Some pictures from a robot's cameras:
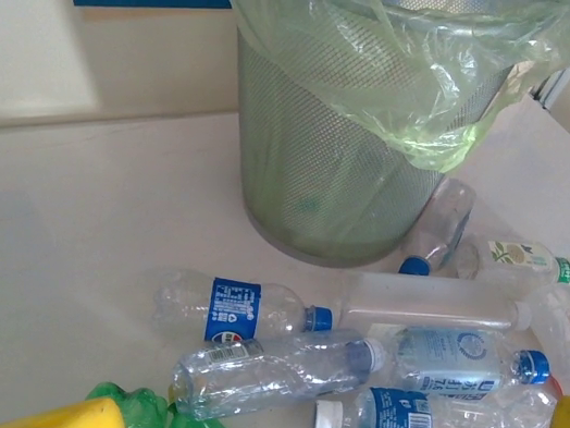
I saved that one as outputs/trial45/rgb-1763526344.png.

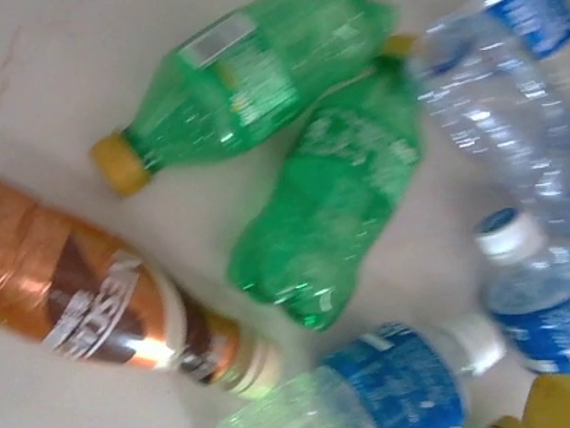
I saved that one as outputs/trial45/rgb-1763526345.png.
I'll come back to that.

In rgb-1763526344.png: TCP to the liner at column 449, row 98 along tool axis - 22cm
